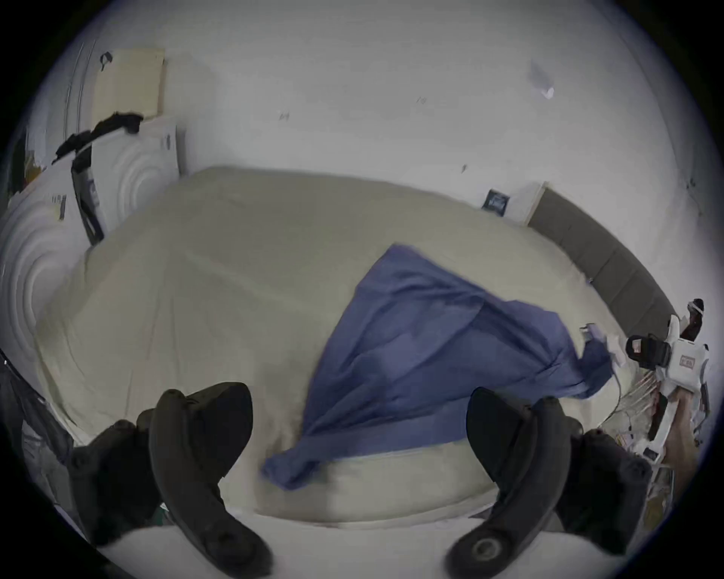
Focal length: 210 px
Which is the closer of the two, pixel column 338, row 223 or pixel column 519, row 230?
=> Pixel column 338, row 223.
Farther one, pixel column 436, row 188 or pixel column 258, row 334?
=> Pixel column 436, row 188.
Of pixel column 445, row 236 and pixel column 515, row 193, which has the smaller depth?
=> Pixel column 445, row 236.
So how far away from us is pixel column 185, row 354 in this picture? [inches] A rough figure will do.
=> 8 inches.
